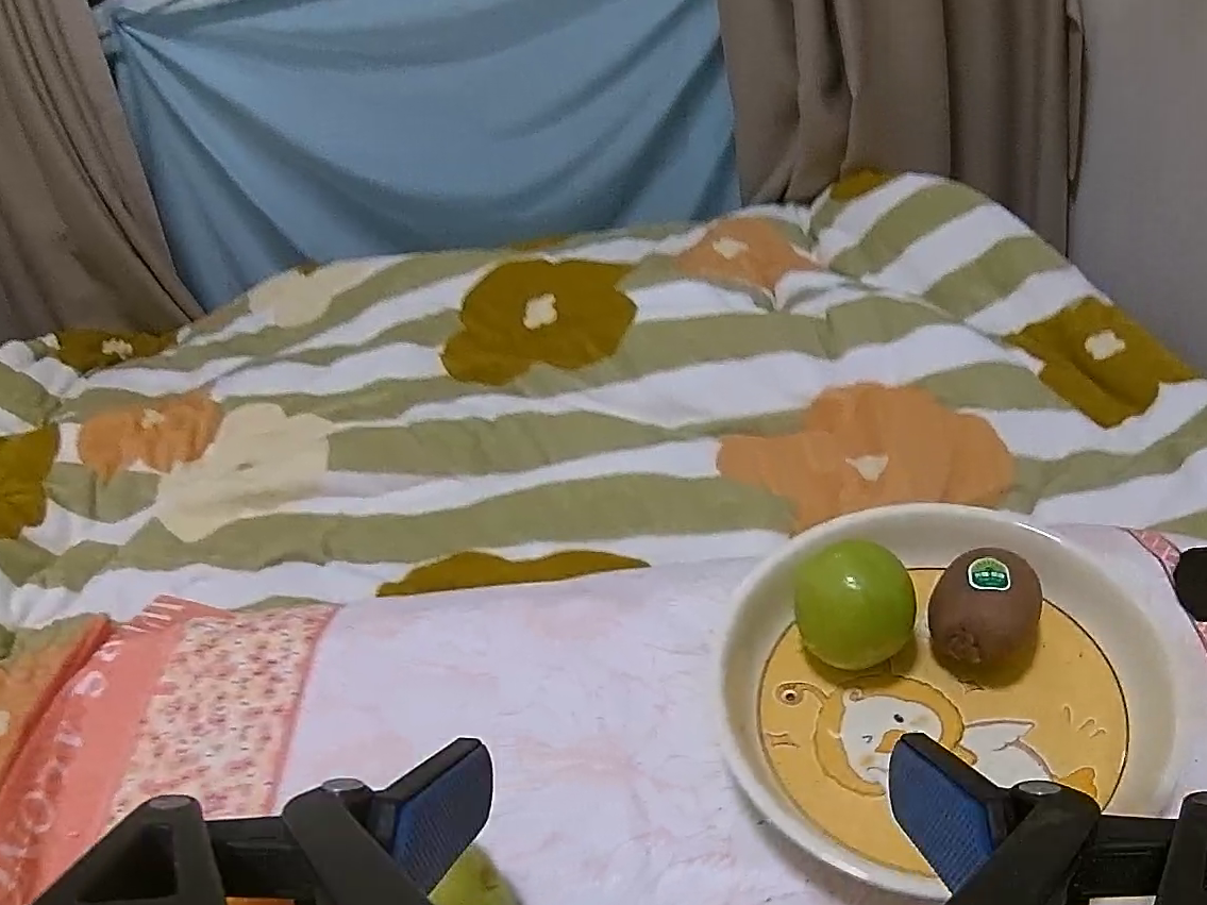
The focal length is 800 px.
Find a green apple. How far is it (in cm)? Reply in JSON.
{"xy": [853, 597], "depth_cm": 31.6}
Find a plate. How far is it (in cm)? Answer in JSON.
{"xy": [1084, 713], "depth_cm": 30.9}
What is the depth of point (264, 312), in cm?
113.5
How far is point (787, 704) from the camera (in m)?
0.33
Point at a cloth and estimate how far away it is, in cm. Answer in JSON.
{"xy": [901, 21], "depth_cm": 97.5}
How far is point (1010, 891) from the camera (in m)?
0.08
